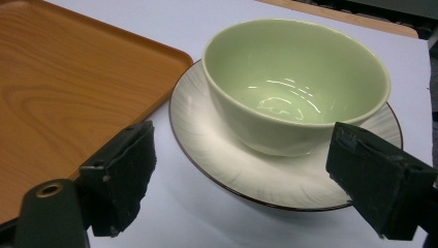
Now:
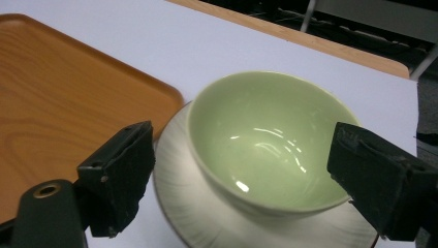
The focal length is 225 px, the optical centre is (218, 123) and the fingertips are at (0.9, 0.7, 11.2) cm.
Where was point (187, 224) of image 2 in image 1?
[209, 165]
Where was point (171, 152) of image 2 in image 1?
[187, 105]
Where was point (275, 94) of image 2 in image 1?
[286, 42]
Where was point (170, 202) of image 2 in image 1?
[192, 147]
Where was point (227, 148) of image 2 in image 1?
[241, 99]
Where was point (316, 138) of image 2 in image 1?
[330, 82]
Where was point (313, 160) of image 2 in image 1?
[328, 103]
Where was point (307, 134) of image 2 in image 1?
[320, 81]
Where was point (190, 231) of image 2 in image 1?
[213, 170]
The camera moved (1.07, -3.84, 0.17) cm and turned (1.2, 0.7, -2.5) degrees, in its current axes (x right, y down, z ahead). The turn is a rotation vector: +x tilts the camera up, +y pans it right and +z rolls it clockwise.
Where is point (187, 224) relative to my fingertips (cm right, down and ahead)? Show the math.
In image 1: (209, 165)
Lens distortion: small
Corrected for the turn = (209, 165) rotated by (-1.2, -0.7, 2.5) degrees = (204, 169)
Shift in y = 169 − 224 = -55 px
Pixels from centre = 169 − 123 = 46 px
Depth = (focal length × move down − pixels from centre × move ahead) / shift = (225 × (-3.84) − 46 × 0.17) / (-55) = (-864 − 7.82) / (-55) = -871.82 / (-55) = 15.9 cm
Right of the camera = (x − centre x) × depth / focal length = (187 − 218) × 15.9 / 225 = -2.2 cm
Down from the camera = (y − centre y) × depth / focal length = (224 − 123) × 15.9 / 225 = 7.1 cm
Offset = (right, down, depth) − fingertips = (-2.2, 7.1, 15.9) − (0.9, 0.7, 11.2) = (-3.1, 6.4, 4.7) cm
Is that point where the fingertips would close? no
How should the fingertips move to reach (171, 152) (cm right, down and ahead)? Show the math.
In image 1: (187, 105)
Lens distortion: small
Corrected for the turn = (187, 105) rotated by (-1.2, -0.7, 2.5) degrees = (185, 108)
Shift in y = 108 − 152 = -44 px
Pixels from centre = 108 − 123 = -15 px
Depth = (focal length × move down − pixels from centre × move ahead) / shift = (225 × (-3.84) − (-15) × 0.17) / (-44) = (-864 − (-2.55)) / (-44) = -861.45 / (-44) = 19.6 cm
Right of the camera = (x − centre x) × depth / focal length = (171 − 218) × 19.6 / 225 = -4.1 cm
Down from the camera = (y − centre y) × depth / focal length = (152 − 123) × 19.6 / 225 = 2.5 cm
Offset = (right, down, depth) − fingertips = (-4.1, 2.5, 19.6) − (0.9, 0.7, 11.2) = (-5.0, 1.8, 8.4) cm
Is that point where the fingertips would close? no
